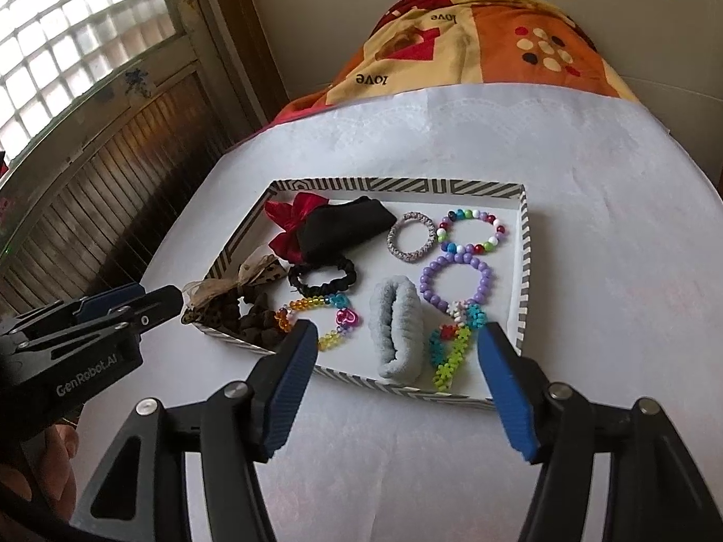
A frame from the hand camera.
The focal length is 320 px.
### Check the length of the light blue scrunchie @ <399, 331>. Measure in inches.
3.3 inches.

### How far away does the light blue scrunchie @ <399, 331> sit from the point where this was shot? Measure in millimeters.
229 millimeters.

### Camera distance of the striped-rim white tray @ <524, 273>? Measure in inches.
10.2 inches.

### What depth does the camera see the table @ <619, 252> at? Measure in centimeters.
27.8 centimeters.

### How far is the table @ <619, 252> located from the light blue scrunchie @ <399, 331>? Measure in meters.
0.243 meters.

